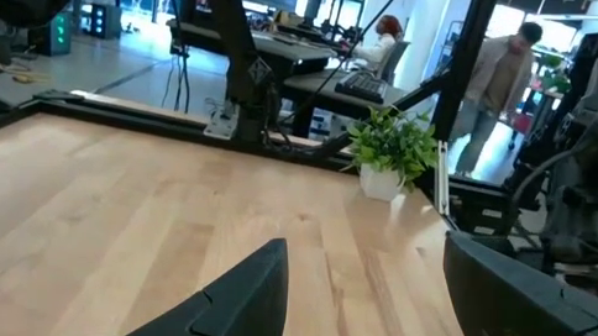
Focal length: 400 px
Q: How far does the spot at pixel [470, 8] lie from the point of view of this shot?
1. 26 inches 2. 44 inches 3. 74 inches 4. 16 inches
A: 1.
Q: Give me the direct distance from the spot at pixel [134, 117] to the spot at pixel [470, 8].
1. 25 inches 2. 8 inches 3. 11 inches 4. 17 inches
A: 1.
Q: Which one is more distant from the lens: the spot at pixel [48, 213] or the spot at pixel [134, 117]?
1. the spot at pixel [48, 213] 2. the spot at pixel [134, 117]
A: 2.
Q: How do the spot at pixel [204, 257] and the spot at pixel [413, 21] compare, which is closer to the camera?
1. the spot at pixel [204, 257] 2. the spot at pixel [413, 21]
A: 1.
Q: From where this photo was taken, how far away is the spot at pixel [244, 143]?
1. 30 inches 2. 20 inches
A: 1.
